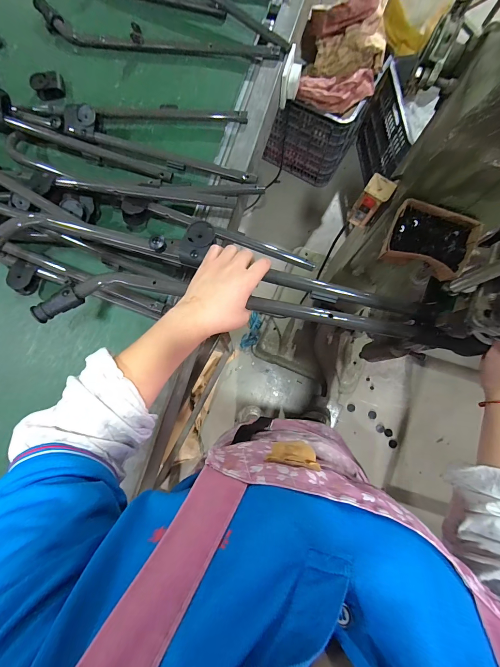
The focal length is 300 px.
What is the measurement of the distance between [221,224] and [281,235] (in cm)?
104.1

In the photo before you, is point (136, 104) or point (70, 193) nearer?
point (70, 193)

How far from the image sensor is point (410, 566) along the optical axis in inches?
7.80

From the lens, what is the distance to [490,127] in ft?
1.23

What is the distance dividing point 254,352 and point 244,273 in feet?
3.36

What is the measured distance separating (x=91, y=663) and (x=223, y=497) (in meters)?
0.10

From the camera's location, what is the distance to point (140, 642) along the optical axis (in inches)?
5.99

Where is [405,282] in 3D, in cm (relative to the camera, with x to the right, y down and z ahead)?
(26.5, -8.5, 51.8)

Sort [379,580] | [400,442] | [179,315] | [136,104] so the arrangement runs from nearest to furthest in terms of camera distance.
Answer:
[379,580]
[179,315]
[136,104]
[400,442]

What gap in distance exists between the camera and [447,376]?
4.357 feet

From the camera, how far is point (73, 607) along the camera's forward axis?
0.543 feet

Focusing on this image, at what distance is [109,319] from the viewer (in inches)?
21.94

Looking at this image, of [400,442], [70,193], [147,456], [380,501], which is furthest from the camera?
[400,442]

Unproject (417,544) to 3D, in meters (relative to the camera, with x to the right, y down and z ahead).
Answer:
(0.116, 0.146, 0.209)

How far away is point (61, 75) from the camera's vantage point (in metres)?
0.65

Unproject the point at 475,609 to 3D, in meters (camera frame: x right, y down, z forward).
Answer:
(0.145, 0.178, 0.194)

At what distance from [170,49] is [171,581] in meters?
0.92

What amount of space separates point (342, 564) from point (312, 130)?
150.6cm

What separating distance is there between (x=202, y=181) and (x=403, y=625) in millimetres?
673

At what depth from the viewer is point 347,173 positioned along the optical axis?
1575 millimetres

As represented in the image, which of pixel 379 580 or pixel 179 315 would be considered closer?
pixel 379 580

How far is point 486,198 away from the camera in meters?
0.46

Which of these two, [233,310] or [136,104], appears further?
[136,104]
